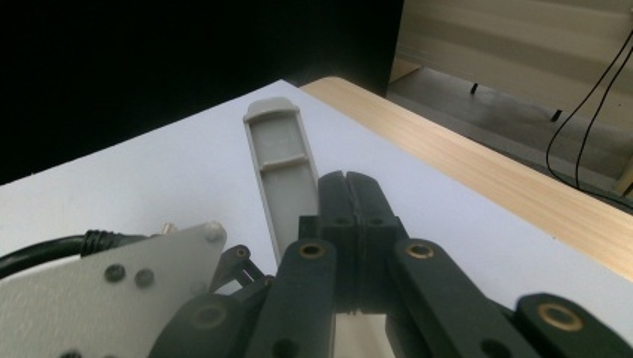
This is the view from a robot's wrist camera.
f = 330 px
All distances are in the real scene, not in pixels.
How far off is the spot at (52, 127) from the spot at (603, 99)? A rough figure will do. Approximately 58in.
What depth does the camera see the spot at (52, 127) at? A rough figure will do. Approximately 22in.
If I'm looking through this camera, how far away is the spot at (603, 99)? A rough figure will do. Approximately 41in.
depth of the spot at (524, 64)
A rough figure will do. Approximately 46in.
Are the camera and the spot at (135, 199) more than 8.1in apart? Yes.
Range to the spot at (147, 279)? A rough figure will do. Approximately 3in.
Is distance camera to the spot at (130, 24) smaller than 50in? Yes.
